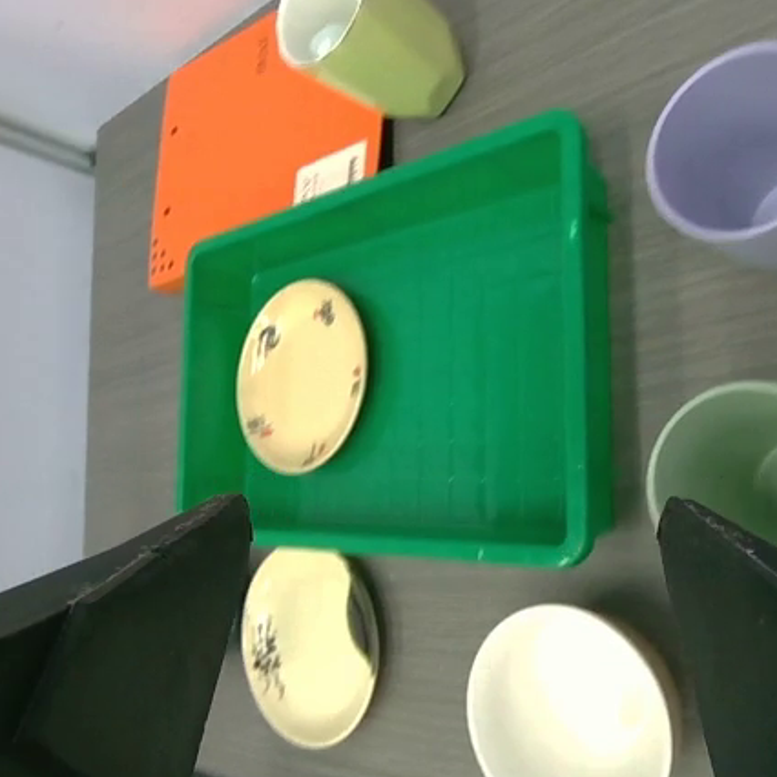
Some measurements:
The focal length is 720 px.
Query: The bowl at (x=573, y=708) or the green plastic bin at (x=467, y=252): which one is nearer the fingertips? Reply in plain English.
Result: The closer one is the bowl.
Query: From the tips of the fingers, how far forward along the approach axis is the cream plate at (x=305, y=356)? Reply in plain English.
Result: I'd say 0.323 m.
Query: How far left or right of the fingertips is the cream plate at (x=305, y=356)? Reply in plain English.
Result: Maybe 0.126 m left.
